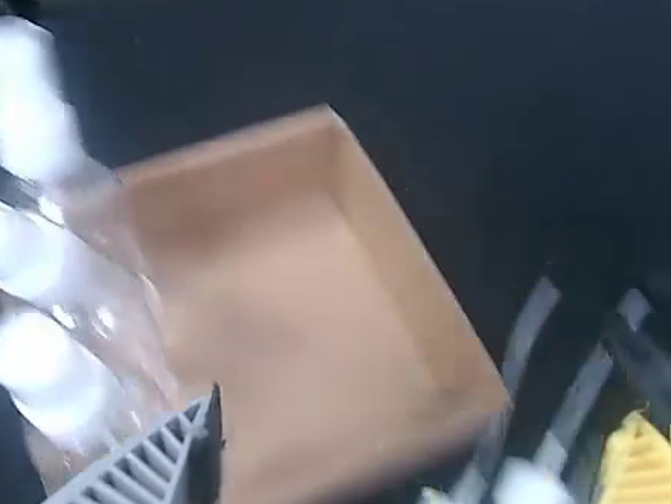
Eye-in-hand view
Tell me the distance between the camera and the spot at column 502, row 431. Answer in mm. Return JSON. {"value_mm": 321}
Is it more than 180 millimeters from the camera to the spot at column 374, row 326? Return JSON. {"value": true}
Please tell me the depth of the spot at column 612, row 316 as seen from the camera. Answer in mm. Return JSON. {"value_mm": 370}
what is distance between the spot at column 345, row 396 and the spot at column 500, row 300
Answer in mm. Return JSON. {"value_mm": 102}
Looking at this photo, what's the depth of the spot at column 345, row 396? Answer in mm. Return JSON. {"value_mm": 333}
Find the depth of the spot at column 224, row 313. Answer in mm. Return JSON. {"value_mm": 364}
